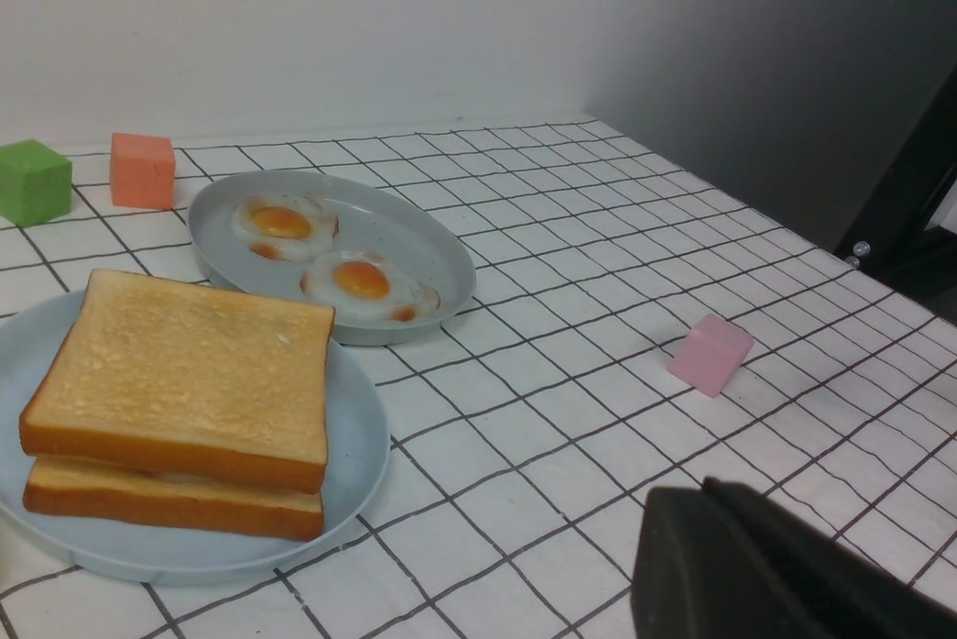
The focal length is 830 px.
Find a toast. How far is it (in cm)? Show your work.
Position in the image: (180, 392)
Edges: (53, 360), (325, 397)
Apparent size = √((325 − 53)² + (397 − 360)²) = 275 px
Physical size ≈ 11.5 cm
Depth = focal length × physical size / apparent size = 830 × 11.5 / 275 = 34.7 cm
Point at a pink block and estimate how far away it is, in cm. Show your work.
Position in the image: (714, 349)
Edges: (692, 385), (730, 323)
Apparent size = √((730 − 692)² + (385 − 323)²) = 73 px
Physical size ≈ 5.1 cm
Depth = focal length × physical size / apparent size = 830 × 5.1 / 73 = 58.0 cm
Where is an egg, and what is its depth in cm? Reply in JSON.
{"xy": [352, 280], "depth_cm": 55.7}
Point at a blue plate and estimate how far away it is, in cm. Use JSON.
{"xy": [140, 553], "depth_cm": 33.2}
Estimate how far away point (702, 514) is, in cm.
10.5
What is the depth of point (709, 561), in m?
0.096
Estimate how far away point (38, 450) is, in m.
0.323
